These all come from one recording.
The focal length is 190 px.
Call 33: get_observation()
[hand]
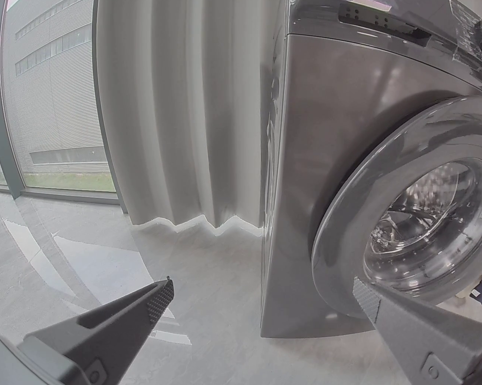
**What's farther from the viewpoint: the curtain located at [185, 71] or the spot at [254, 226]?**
I think the spot at [254, 226].

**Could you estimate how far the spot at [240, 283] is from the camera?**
It's roughly 71.1 cm from the lens.

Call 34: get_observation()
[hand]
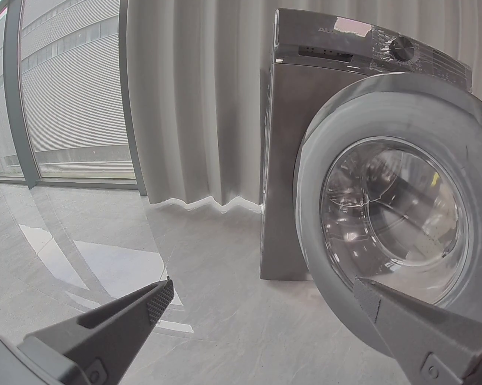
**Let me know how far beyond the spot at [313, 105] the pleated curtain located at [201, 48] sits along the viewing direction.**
Depth difference is 39.9 cm.

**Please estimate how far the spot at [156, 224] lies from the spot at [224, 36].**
roughly 101.2 cm

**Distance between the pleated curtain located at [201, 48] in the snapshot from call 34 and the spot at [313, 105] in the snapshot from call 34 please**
Looks like 73.0 cm.

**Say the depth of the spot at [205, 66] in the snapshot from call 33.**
I'd say 61.4 cm.

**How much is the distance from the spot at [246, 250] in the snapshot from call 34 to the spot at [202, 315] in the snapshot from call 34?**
That's roughly 34.9 cm.

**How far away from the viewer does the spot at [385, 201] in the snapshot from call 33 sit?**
Close to 21.7 cm.

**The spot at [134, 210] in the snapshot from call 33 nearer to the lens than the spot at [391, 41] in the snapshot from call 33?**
no

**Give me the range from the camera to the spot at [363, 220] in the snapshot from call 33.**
Somewhere near 22.9 cm.

